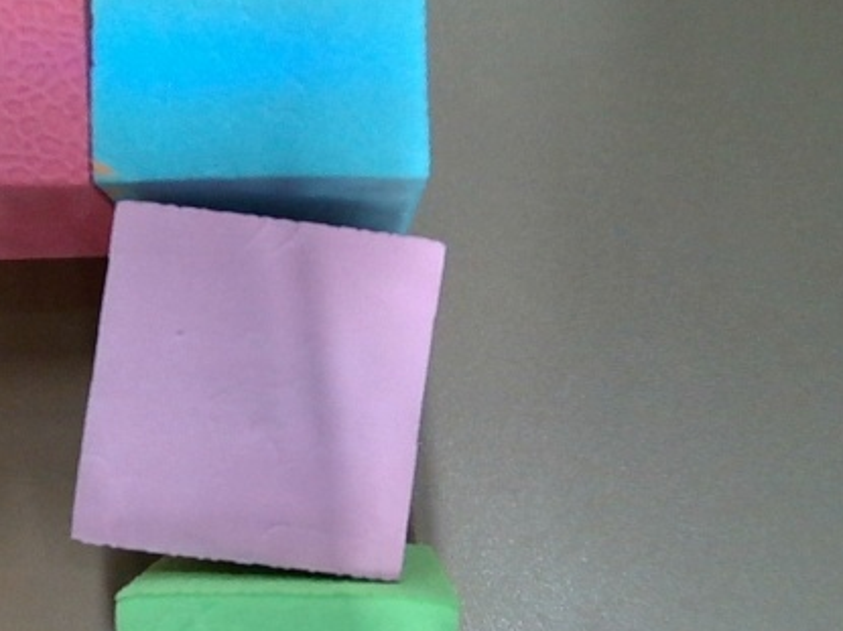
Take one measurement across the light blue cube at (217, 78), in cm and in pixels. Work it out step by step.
Physical span: about 5.9 cm
Edge pixels: (92, 78), (425, 78)
Apparent span = 425 - 92 = 333 px
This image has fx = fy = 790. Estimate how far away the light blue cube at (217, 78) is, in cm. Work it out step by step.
Distance = focal length * physical span / apparent span = 790 * 5.9 / 333 = 14.0 cm
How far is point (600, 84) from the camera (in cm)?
20.1
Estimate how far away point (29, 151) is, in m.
0.140
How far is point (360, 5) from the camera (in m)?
0.140
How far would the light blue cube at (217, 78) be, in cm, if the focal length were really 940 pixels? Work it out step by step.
Distance = focal length * physical span / apparent span = 940 * 5.9 / 333 = 16.7 cm
